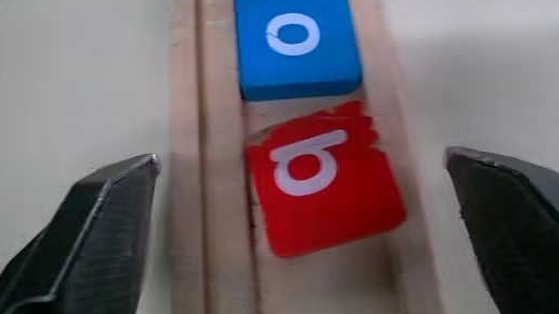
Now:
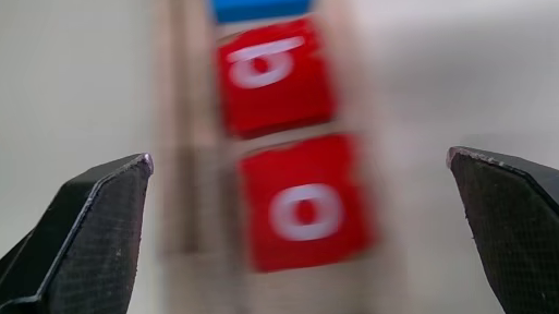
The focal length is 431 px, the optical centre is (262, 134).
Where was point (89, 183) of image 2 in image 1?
on the gripper
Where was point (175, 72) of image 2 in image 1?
[199, 157]
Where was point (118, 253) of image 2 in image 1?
on the gripper
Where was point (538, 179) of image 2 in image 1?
on the gripper
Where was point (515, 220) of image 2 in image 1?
on the gripper
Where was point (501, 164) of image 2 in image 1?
on the gripper
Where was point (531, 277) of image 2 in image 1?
on the gripper
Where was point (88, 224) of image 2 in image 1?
on the gripper
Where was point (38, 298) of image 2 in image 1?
on the gripper
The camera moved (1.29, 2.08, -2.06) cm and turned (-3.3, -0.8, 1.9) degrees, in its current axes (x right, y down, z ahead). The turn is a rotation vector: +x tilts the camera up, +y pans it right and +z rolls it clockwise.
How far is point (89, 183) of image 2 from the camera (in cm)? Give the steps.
In image 1: it moves with the camera, so can't triangulate
Depth ≈ 7.5 cm
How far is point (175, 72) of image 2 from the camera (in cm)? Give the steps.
In image 1: (199, 157)
Lens distortion: small
Corrected for the turn = (199, 157) rotated by (3.3, 0.8, -1.9) degrees = (206, 134)
Parallax in y = 134 - 72 = 62 px
Pixels from centre = 134 - 134 = 0 px
Depth = (focal length × move down - pixels from centre × move ahead) / parallax = (431 × 2.08 - 0 × (-2.06)) / 62 = (896.48 - 0) / 62 = 896.48 / 62 = 14.5 cm
